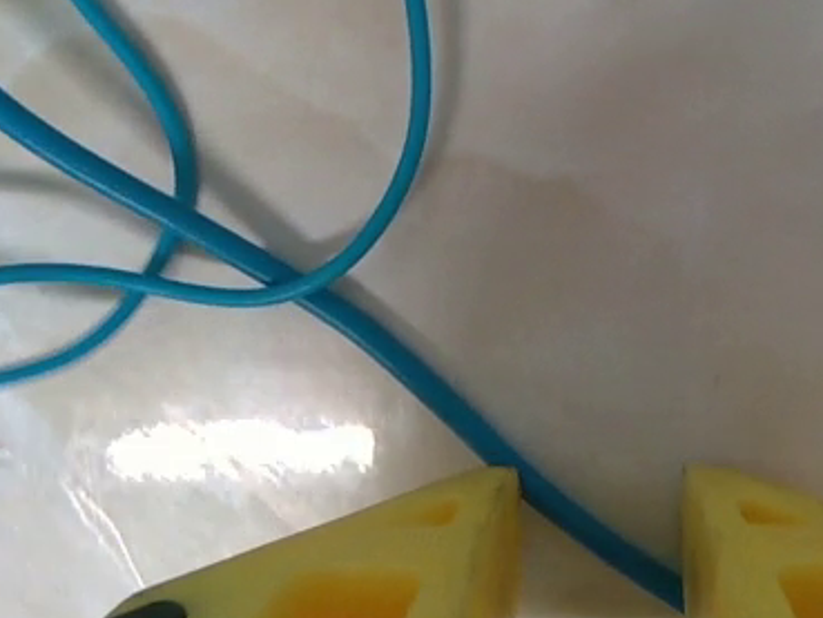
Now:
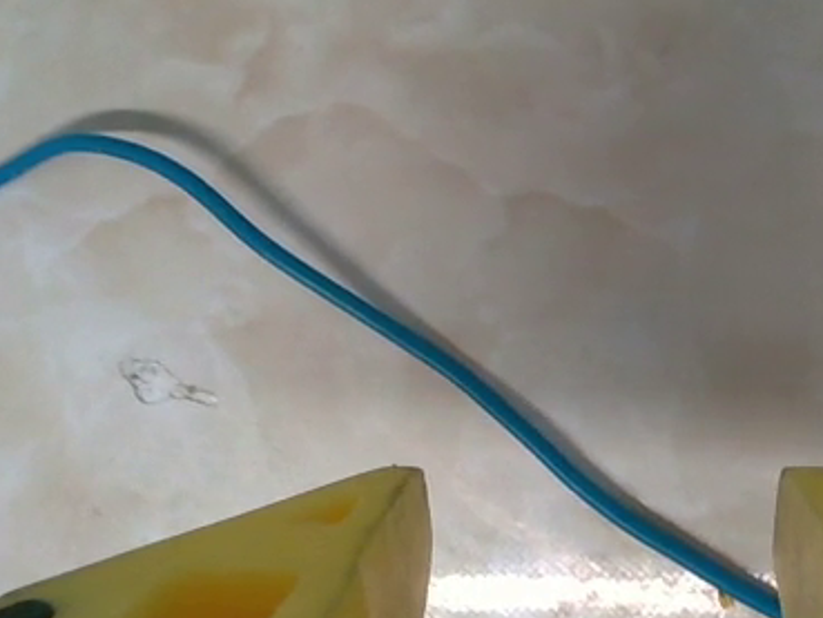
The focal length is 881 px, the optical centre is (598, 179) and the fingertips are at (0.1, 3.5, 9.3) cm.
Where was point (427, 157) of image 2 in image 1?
[296, 103]
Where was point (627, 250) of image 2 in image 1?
[607, 242]
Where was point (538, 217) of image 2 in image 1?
[473, 190]
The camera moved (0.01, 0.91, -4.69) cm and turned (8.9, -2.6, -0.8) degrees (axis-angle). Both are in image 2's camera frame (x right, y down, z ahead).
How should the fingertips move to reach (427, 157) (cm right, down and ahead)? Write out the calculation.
In image 1: (296, 103)
Lens distortion: small
Corrected for the turn = (296, 103) rotated by (-8.9, 2.6, 0.8) degrees = (341, 236)
Disparity in x = 341 − 427 = -86 px
Pixels from centre = 341 − 598 = -257 px
Depth = (focal length × move right − pixels from centre × move ahead) ÷ disparity = (881 × 0.01 − (-257) × (-4.69)) ÷ (-86) = (8.81 − 1205.33) ÷ (-86) = -1196.52 ÷ (-86) = 13.9 cm
Right of the camera = (x − centre x) × depth ÷ focal length = (427 − 598) × 13.9 ÷ 881 = -2.7 cm
Down from the camera = (y − centre y) × depth ÷ focal length = (157 − 179) × 13.9 ÷ 881 = -0.3 cm
Offset = (right, down, depth) − fingertips = (-2.7, -0.3, 13.9) − (0.1, 3.5, 9.3) = (-2.8, -3.8, 4.6) cm
Would the fingertips close on that exact spot? no
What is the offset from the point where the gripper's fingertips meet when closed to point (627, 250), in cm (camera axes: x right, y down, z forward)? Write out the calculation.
In image 1: (607, 242)
Lens distortion: small
Corrected for the turn = (607, 242) rotated by (-8.9, 2.6, 0.8) degrees = (646, 383)
Disparity in y = 383 − 250 = 133 px
Pixels from centre = 383 − 179 = 204 px
Depth = (focal length × move down − pixels from centre × move ahead) ÷ disparity = (881 × 0.91 − 204 × (-4.69)) ÷ 133 = (801.71 − (-956.76)) ÷ 133 = 1758.47 ÷ 133 = 13.2 cm
Right of the camera = (x − centre x) × depth ÷ focal length = (627 − 598) × 13.2 ÷ 881 = 0.4 cm
Down from the camera = (y − centre y) × depth ÷ focal length = (250 − 179) × 13.2 ÷ 881 = 1.1 cm
Offset = (right, down, depth) − fingertips = (0.4, 1.1, 13.2) − (0.1, 3.5, 9.3) = (0.3, -2.4, 3.9) cm
Would the fingertips close on that exact spot? no
